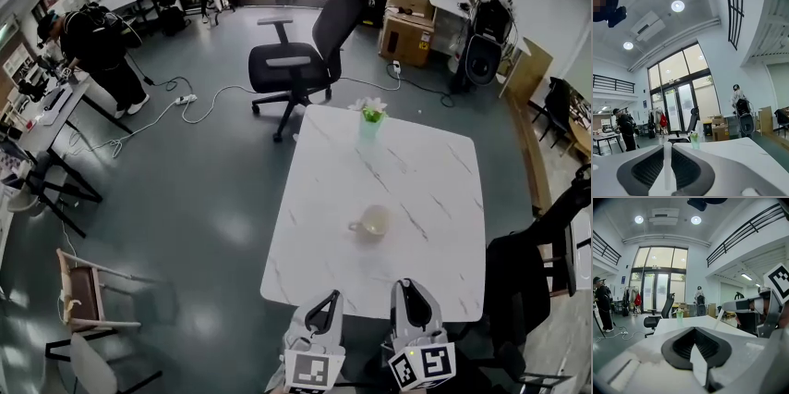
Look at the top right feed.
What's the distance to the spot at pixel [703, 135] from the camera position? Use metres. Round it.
2.96 metres.
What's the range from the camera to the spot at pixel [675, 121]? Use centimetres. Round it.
Estimated at 367 centimetres.
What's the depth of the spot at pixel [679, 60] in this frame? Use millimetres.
Roughly 3929 millimetres from the viewpoint.
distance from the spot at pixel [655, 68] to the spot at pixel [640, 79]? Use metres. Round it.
roughly 1.31 metres
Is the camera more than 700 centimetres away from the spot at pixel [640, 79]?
No
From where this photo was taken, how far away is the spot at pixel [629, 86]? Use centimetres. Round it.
Around 392 centimetres.
